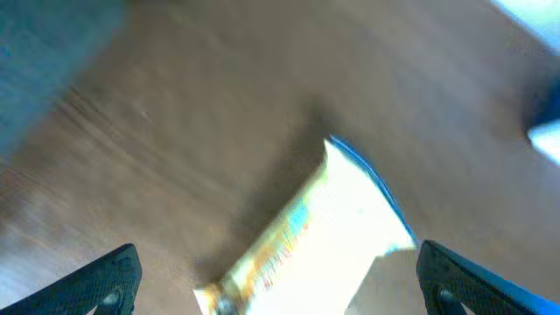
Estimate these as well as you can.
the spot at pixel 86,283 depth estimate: 69 millimetres
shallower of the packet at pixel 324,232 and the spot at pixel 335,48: the packet at pixel 324,232
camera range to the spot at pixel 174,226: 271 millimetres
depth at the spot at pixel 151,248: 265 millimetres
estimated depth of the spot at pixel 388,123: 325 millimetres
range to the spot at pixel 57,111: 260 millimetres
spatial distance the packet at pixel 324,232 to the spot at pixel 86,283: 215 millimetres
